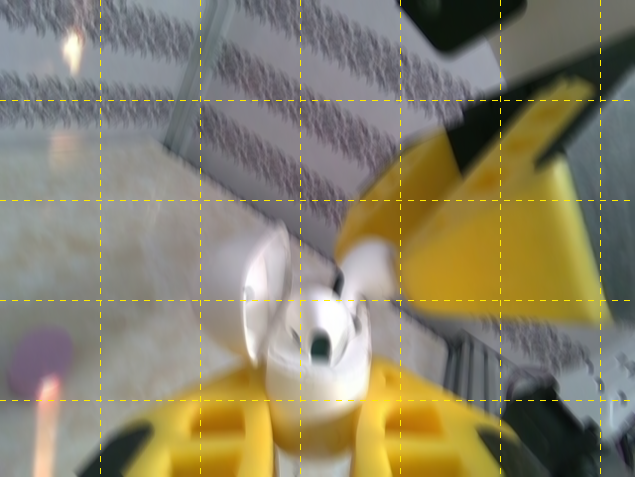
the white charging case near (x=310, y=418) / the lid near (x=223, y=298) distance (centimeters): 2.6
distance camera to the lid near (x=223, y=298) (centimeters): 7.1
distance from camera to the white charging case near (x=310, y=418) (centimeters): 6.9
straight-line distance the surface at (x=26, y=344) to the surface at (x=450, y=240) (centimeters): 36.5
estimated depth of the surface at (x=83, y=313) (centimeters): 39.8
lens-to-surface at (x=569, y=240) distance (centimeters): 7.3
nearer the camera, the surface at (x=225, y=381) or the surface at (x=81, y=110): surface at (x=225, y=381)
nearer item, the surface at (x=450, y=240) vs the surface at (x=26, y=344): surface at (x=450, y=240)
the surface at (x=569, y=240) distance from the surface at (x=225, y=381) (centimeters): 7.1
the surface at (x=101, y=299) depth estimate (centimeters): 42.3
